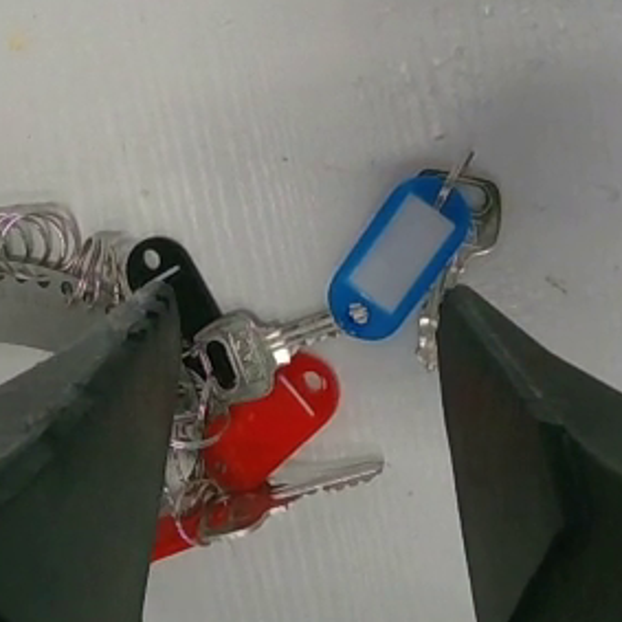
In an unmirrored copy of the camera image, which side of the silver key @ (258, 348) would the blue-tagged key @ (418, 227) appear on: right or left? Return JSON.
Answer:
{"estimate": "right"}
If you push the blue-tagged key @ (418, 227) toward the centre of the photo, on which side of it are you, right or left? Return JSON.
Answer:
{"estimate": "right"}
